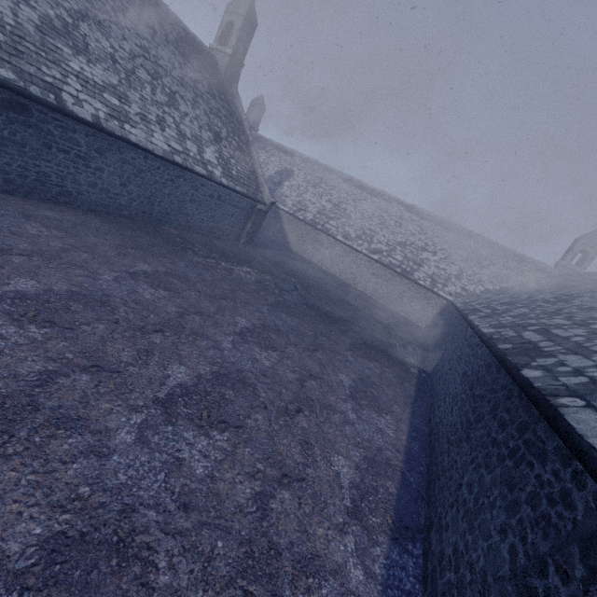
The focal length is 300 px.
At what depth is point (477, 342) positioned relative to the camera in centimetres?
880

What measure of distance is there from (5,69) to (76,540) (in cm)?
1064

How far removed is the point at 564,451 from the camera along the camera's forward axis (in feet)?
10.0

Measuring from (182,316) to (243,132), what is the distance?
1582 centimetres

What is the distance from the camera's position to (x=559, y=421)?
10.0 feet

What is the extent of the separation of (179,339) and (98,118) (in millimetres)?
8228

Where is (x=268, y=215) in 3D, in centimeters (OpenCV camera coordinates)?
(-294, -800, 2892)

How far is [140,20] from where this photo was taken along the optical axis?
12.7 metres

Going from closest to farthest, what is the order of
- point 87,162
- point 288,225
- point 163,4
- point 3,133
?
point 3,133 < point 87,162 < point 163,4 < point 288,225

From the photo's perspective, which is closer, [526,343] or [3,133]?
[526,343]

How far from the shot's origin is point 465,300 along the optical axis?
63.6 ft

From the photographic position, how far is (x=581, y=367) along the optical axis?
4293 millimetres

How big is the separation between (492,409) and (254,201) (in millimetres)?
16153

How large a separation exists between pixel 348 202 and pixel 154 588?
97.9 ft

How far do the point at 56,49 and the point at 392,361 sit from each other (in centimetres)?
1507

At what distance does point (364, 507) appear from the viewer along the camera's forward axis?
4633 millimetres

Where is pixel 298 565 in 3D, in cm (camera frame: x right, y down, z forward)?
(1, 307, 343)

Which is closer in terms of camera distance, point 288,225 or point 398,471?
point 398,471

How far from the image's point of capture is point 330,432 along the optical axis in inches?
233

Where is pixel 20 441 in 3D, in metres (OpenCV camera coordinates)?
(-2.99, 1.54, 3.20)

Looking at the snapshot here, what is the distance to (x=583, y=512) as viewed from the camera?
2445 millimetres

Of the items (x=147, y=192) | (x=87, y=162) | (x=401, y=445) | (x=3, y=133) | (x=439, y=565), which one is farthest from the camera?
(x=147, y=192)

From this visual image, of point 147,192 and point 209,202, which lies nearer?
point 147,192
